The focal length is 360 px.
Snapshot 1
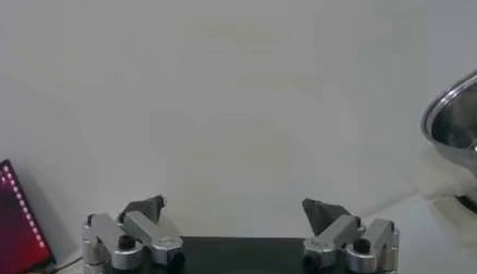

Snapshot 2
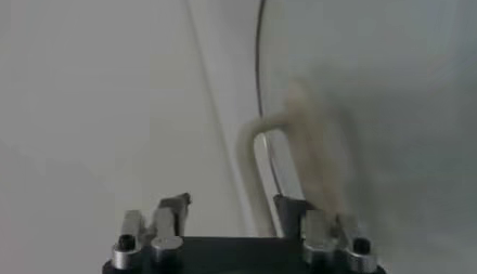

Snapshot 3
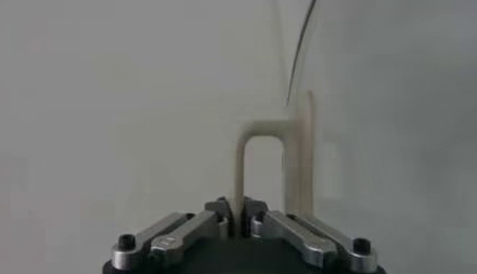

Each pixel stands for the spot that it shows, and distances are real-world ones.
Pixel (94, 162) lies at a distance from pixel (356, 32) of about 42 cm.
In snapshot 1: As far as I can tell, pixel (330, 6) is 63 cm from the camera.
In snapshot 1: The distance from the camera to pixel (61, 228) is 79 cm.
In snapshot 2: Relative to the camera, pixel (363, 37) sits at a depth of 19 cm.
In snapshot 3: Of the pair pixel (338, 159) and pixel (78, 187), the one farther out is pixel (78, 187).
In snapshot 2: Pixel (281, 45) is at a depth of 28 cm.
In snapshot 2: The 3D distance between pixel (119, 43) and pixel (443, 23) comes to 46 cm.
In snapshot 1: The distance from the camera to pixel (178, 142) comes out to 72 cm.
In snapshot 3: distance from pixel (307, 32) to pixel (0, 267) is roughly 58 cm
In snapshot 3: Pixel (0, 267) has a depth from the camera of 55 cm.
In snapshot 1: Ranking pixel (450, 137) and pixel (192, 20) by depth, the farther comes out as pixel (192, 20).
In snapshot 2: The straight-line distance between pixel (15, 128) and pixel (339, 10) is 47 cm.
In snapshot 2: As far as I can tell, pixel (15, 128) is 48 cm from the camera.
